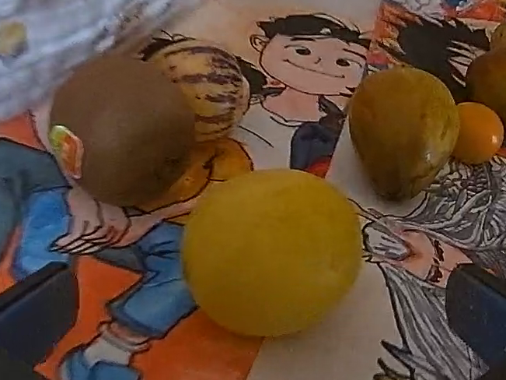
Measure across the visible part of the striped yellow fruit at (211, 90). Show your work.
True size ≈ 4.7 cm
Opposite edges: (178, 40), (236, 126)
Size in the image = sqrt((236 - 178)^2 + (126 - 40)^2) = 104 px
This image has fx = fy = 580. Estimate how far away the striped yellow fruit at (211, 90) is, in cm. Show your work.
Depth = focal length * true size / size in the image = 580 * 4.7 / 104 = 26.2 cm
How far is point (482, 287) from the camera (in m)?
0.115
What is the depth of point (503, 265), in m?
0.237
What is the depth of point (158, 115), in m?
0.216
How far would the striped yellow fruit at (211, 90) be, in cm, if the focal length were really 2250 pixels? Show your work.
Depth = focal length * true size / size in the image = 2250 * 4.7 / 104 = 101.7 cm
